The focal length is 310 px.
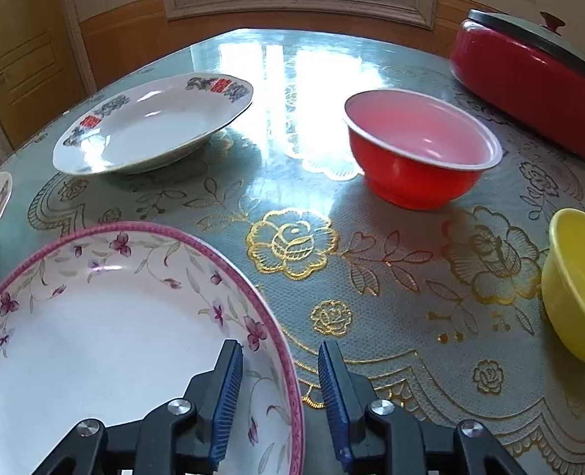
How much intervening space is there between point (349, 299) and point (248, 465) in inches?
3.83

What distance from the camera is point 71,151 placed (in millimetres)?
229

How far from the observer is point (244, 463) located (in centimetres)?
9.8

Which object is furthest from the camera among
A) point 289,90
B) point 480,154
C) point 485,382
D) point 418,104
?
point 289,90

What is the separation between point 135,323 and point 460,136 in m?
0.254

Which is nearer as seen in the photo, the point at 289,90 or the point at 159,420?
the point at 159,420

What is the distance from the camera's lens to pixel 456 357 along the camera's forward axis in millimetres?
134

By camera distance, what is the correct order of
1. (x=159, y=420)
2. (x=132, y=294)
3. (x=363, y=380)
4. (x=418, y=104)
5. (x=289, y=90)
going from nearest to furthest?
1. (x=159, y=420)
2. (x=363, y=380)
3. (x=132, y=294)
4. (x=418, y=104)
5. (x=289, y=90)

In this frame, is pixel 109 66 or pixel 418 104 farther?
pixel 109 66

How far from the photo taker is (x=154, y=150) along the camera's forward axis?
0.253 metres

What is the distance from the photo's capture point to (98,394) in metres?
0.116

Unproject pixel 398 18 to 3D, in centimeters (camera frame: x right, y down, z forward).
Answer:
(43.2, -89.5, 95.4)

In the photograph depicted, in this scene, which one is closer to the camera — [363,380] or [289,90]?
[363,380]

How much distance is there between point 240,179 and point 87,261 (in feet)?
0.414

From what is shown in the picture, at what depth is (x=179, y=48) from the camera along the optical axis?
1.494m

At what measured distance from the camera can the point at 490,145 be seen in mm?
176

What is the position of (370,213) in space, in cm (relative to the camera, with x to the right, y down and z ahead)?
(5.3, -1.7, 20.4)

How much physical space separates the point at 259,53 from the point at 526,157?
1.564 ft

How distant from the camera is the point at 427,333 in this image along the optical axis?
0.474ft

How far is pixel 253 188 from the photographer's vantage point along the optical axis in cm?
22.2

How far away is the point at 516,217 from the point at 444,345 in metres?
0.146

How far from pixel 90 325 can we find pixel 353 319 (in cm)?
14.5

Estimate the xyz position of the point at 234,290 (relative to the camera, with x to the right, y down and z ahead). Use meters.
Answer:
(-0.027, 0.024, 0.137)
